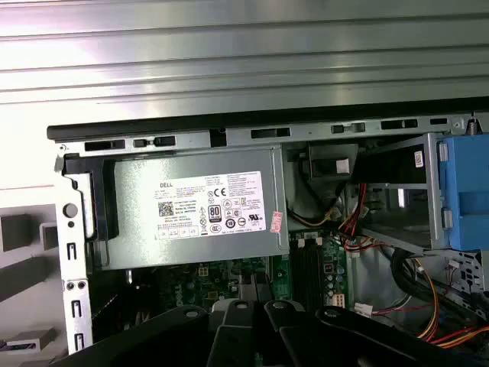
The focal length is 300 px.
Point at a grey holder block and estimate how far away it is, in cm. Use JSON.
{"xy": [16, 232], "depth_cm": 33.8}
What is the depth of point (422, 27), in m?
0.376
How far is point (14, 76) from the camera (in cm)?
36.1
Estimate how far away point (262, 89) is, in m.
0.370
